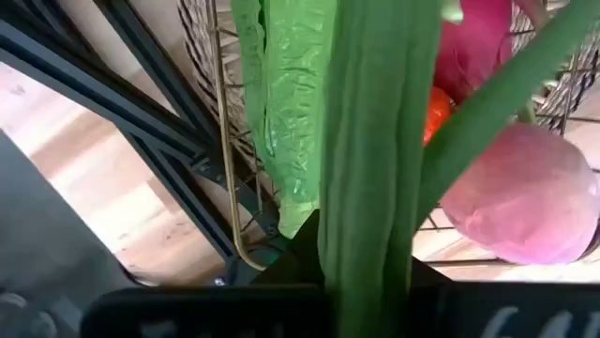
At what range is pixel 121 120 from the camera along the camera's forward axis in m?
0.193

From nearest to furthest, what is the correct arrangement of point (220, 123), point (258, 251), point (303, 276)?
point (303, 276) → point (220, 123) → point (258, 251)

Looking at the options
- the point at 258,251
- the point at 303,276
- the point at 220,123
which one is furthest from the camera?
the point at 258,251

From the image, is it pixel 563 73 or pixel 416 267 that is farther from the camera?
pixel 563 73

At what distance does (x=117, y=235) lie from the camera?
1.084 ft

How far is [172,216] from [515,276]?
37.7cm

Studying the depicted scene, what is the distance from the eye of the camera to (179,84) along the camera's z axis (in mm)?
272

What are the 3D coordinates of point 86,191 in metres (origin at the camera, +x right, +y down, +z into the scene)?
(-0.232, 0.023, 0.317)

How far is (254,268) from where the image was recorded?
12.13 inches

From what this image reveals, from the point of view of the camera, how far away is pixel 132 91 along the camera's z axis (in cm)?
19.5

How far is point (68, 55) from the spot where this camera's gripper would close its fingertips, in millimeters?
185

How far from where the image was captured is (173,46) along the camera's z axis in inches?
10.63

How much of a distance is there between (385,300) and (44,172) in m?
0.387

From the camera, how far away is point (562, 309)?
0.116ft

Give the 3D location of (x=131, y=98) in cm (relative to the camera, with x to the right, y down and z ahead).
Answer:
(-11.0, -4.5, 19.0)

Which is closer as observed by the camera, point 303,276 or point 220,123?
point 303,276

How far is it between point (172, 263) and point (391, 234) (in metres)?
0.334

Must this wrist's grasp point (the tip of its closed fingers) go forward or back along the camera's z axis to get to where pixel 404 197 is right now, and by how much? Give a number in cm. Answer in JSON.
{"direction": "back", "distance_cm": 4.7}

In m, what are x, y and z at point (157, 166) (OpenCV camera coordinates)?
(-0.145, -0.003, 0.296)

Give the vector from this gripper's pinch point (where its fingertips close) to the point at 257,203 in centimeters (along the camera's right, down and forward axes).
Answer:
(-5.8, 1.4, 18.5)

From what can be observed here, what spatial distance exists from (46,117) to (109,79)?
0.175 metres

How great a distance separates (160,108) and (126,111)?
0.97 inches

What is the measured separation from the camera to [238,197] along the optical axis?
29.3cm

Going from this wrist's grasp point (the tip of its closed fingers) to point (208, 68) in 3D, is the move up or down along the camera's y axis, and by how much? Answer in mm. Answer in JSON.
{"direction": "up", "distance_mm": 109}

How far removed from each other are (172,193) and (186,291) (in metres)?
0.293

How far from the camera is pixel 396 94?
60mm
